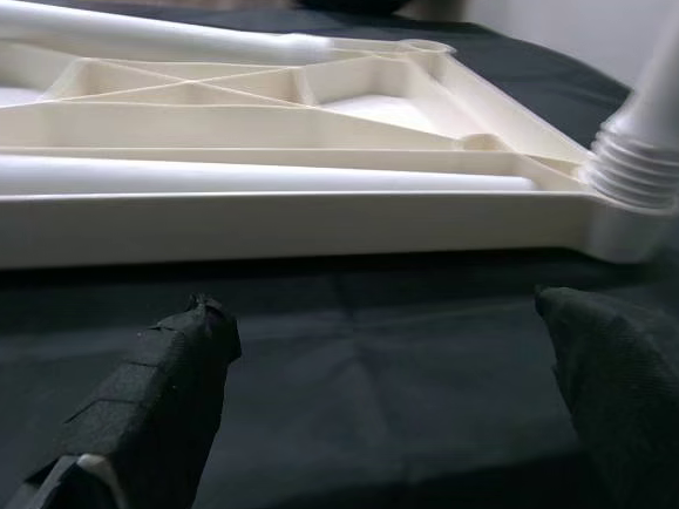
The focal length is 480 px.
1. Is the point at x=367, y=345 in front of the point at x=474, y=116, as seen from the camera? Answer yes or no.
yes
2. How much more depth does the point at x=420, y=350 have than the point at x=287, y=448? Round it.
4 cm
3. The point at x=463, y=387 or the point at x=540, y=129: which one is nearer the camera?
the point at x=463, y=387
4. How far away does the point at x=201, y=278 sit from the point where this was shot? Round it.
21 cm
